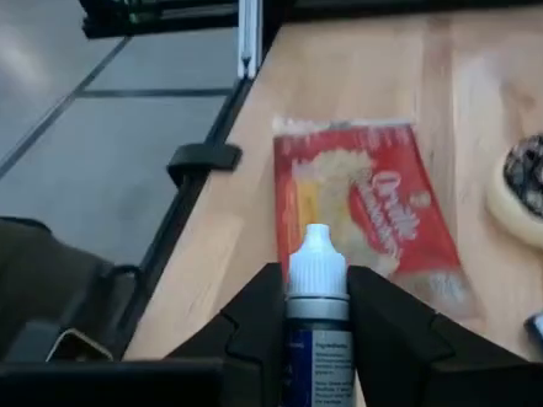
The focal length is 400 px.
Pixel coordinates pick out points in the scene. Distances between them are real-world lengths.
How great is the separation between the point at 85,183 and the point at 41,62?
141.4 centimetres

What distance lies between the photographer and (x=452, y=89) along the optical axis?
335 mm

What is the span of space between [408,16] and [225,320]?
449 millimetres

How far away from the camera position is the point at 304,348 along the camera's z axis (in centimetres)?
8.4

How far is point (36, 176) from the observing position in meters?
1.769

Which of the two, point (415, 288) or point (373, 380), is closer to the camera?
point (373, 380)

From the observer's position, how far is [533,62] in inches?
13.31

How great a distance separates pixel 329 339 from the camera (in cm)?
8.5

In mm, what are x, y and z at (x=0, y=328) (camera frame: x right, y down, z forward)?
(-360, 167, 522)

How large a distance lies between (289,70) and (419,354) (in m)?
0.379

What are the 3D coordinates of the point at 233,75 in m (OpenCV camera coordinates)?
(-0.040, -0.133, 0.418)

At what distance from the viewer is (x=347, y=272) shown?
98 mm

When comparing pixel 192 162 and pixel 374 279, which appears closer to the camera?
pixel 374 279

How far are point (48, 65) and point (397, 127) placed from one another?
9.141 ft

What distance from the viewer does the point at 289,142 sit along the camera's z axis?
30.5 centimetres

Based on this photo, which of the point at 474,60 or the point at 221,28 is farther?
the point at 221,28

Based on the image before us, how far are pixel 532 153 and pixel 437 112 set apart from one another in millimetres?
97

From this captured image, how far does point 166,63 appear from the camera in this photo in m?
2.231

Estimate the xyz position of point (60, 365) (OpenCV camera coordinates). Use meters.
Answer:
(-0.019, 0.015, 0.035)

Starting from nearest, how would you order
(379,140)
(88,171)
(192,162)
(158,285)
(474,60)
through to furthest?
(158,285), (379,140), (192,162), (474,60), (88,171)

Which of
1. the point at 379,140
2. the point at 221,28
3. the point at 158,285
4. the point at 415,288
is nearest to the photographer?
the point at 415,288

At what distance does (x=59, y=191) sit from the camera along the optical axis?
167.0 centimetres

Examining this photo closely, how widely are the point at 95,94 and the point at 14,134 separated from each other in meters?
0.456
